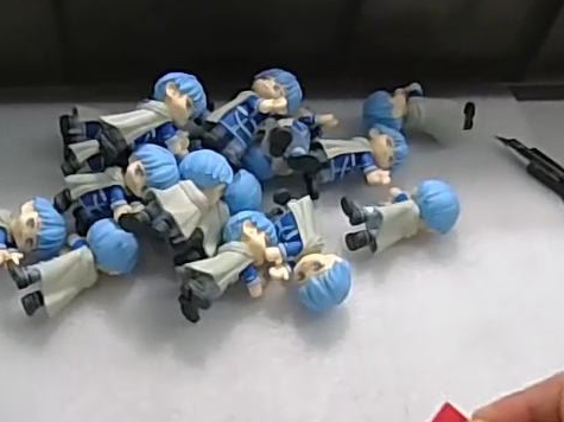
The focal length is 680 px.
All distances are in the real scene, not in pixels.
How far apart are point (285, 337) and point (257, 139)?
0.108 m

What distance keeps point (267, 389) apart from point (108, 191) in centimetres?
12.3

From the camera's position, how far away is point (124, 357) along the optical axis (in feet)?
1.067

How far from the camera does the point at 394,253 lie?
379 millimetres

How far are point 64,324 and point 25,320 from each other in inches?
0.74

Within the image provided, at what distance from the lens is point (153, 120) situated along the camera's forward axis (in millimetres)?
337

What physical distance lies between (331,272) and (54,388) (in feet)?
0.462

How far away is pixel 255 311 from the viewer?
346mm

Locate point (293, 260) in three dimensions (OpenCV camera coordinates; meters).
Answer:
(0.004, 0.023, 0.342)

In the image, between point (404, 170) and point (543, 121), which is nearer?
point (404, 170)

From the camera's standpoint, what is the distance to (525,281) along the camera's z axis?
14.72 inches

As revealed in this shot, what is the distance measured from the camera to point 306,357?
33.6 cm

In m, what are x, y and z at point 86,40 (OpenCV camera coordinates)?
(-0.127, -0.110, 0.419)

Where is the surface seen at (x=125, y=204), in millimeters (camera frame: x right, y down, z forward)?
(-79, -4, 335)

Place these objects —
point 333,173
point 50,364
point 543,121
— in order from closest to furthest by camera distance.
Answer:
point 50,364
point 333,173
point 543,121

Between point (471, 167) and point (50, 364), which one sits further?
point (471, 167)

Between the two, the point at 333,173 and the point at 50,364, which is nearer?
the point at 50,364

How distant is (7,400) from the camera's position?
304 millimetres

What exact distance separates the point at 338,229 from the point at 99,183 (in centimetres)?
13.2

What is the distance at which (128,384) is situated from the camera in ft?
1.044

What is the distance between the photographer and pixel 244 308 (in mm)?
345

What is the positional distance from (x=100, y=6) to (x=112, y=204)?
153 millimetres

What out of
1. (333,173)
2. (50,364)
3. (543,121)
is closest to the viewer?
(50,364)
